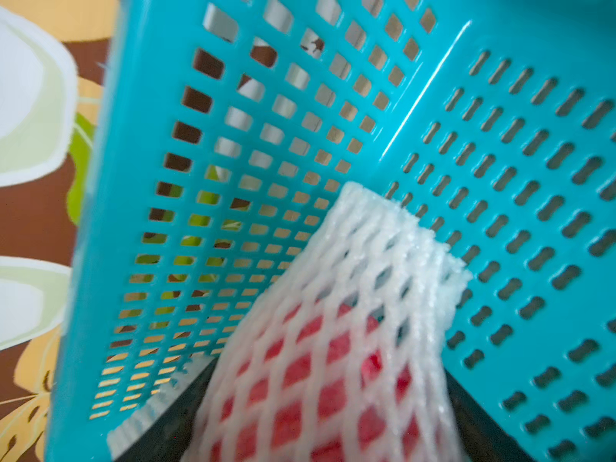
Compare the depth of the spot at (180, 424) and the teal perforated plastic basket wall near (424, 89). Which is farther?
A. the teal perforated plastic basket wall near (424, 89)
B. the spot at (180, 424)
A.
What is the depth value of the spot at (131, 373)?
A. 8in
B. 17in
C. 12in
D. 6in
D.
Is it more than 2.3in from the camera to the spot at (189, 124)?
A. No
B. Yes
B.
